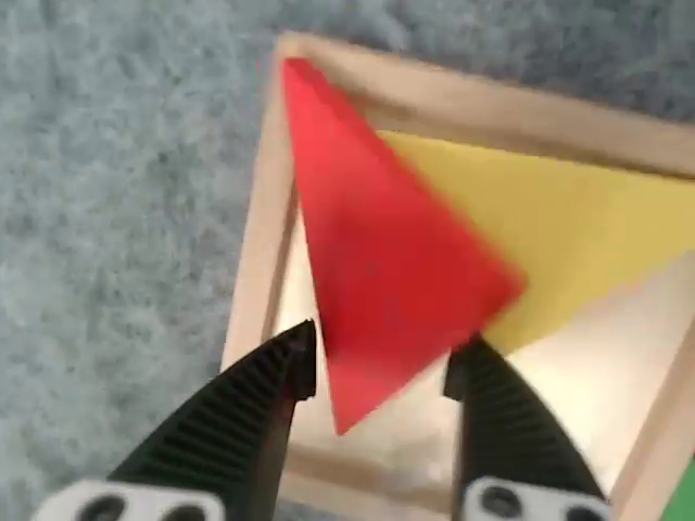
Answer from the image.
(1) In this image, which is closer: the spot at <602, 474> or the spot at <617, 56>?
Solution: The spot at <617, 56>
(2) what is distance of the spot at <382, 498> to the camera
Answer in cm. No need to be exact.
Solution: ~14 centimeters
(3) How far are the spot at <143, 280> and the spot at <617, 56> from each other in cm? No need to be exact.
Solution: ~13 centimeters
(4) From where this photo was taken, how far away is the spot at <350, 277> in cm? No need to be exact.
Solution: ~11 centimeters
